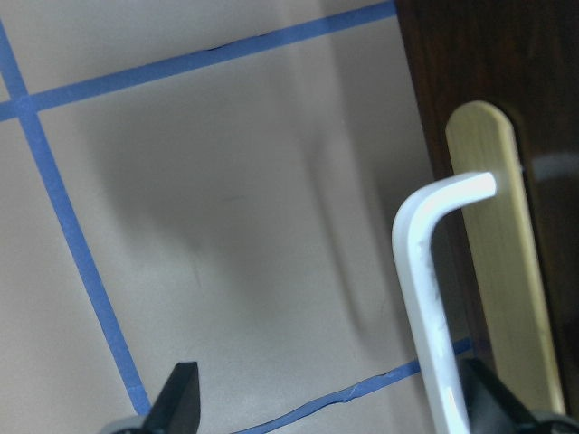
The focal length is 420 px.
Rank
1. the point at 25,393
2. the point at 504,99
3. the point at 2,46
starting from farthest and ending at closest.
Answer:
1. the point at 25,393
2. the point at 2,46
3. the point at 504,99

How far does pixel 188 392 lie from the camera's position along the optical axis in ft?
0.437

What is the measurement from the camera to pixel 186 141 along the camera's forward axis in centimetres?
26.0

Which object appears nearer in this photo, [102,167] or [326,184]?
[102,167]

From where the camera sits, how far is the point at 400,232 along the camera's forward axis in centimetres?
13.6

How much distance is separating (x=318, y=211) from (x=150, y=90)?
129 mm

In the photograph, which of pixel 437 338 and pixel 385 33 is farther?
pixel 385 33

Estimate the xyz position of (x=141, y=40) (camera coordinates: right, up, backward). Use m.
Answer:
(-0.089, 0.106, -0.249)

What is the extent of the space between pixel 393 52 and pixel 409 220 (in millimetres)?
188

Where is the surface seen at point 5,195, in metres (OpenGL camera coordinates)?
(-0.166, 0.013, -0.242)

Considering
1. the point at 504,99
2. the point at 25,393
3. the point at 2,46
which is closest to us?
the point at 504,99

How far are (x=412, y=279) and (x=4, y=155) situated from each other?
0.237 meters

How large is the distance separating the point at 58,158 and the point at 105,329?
0.353 ft

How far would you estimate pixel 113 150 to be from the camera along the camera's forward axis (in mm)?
252

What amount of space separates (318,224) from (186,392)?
0.551 feet

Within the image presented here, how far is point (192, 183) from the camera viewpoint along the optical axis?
0.863 feet

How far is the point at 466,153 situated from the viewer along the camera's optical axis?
0.149 m

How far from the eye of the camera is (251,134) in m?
0.267

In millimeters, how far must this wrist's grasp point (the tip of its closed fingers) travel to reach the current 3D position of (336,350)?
139

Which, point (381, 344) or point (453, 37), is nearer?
point (453, 37)

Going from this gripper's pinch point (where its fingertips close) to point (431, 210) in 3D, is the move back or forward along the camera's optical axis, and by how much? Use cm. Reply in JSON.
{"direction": "back", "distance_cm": 2.7}

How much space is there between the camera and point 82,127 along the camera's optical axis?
0.247 m

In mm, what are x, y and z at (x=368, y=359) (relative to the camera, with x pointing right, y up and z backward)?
(55, -101, -300)

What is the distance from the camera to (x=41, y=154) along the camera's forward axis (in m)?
0.244

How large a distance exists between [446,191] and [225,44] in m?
0.182

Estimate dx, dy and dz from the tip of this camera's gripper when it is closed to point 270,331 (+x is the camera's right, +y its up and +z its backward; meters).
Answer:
(-0.027, -0.019, -0.123)

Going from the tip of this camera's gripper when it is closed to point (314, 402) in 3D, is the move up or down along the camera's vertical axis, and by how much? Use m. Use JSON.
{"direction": "down", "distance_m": 0.072}
